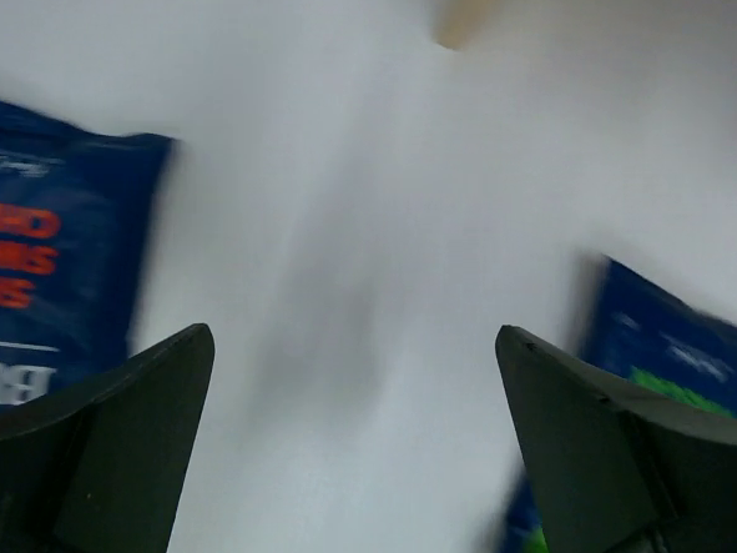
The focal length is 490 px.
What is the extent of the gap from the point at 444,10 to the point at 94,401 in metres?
0.296

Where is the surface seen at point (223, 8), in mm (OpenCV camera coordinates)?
(-81, -150, 270)

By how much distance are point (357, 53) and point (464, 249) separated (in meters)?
0.131

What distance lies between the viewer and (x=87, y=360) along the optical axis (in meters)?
0.223

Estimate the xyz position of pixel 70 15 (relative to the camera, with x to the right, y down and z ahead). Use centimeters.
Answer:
(-15.8, -13.8, 25.3)

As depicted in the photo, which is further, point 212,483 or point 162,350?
point 212,483

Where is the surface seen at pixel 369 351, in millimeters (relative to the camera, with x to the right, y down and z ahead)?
(1, 42, 271)

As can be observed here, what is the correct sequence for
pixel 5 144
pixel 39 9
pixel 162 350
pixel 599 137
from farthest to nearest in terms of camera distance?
pixel 599 137
pixel 39 9
pixel 5 144
pixel 162 350

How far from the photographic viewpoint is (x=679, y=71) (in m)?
0.327

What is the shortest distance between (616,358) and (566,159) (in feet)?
0.412

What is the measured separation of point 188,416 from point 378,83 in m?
0.223

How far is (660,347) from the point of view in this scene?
0.274 m

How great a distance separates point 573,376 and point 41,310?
224 mm

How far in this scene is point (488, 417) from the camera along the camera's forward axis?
282 millimetres

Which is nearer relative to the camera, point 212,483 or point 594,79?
point 212,483

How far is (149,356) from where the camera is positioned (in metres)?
0.115

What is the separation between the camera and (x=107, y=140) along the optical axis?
246 mm

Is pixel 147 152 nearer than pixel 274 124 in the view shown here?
Yes

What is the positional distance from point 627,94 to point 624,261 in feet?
0.364

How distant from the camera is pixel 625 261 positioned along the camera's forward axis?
30.8 centimetres

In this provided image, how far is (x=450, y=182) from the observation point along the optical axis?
28.8cm

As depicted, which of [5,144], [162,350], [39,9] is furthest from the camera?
[39,9]

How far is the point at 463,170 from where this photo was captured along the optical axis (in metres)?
0.291
